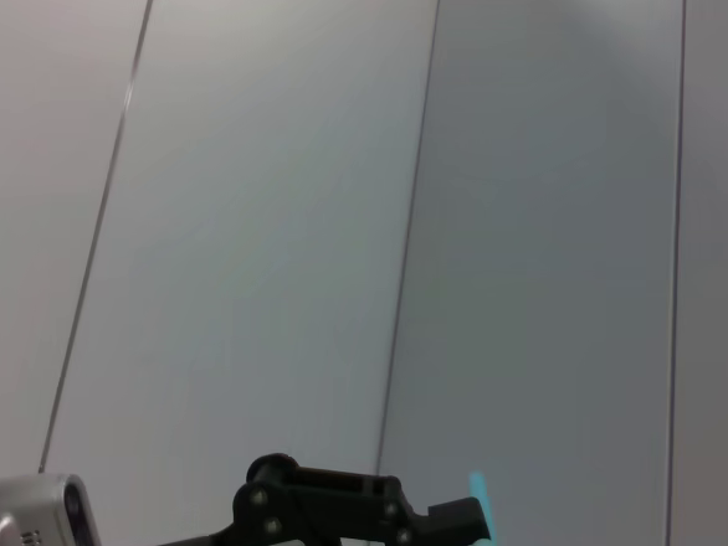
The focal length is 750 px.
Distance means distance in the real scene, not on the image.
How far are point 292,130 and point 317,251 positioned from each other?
5.58 inches

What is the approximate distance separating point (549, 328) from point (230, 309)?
0.333 metres

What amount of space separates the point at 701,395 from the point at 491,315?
25.7 cm

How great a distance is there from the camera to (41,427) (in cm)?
68.7

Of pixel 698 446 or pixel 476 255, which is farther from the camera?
pixel 476 255

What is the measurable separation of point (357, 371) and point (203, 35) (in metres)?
0.412

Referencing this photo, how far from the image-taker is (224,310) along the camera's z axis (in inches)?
31.41

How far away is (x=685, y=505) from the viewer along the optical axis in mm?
521

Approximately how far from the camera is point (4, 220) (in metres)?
0.690

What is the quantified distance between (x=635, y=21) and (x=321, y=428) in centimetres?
52.3

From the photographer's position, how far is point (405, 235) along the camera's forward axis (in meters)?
0.948

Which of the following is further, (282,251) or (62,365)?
(282,251)

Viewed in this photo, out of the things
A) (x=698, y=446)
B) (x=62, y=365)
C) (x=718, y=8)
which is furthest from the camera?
(x=62, y=365)

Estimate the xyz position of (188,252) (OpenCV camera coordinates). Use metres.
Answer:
(-0.182, -0.021, 0.783)

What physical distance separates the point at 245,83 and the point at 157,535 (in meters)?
0.482

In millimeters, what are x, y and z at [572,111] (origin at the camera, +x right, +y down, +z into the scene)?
(201, -157, 728)

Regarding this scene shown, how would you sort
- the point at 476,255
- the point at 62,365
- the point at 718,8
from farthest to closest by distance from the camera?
the point at 476,255 → the point at 62,365 → the point at 718,8

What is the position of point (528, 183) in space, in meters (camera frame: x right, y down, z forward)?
(0.167, -0.091, 0.761)

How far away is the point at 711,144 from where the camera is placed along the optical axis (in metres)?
0.581

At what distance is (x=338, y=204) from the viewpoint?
89.5cm

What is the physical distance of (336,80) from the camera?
3.000 feet

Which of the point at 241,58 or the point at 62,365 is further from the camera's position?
the point at 241,58

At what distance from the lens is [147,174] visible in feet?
2.524
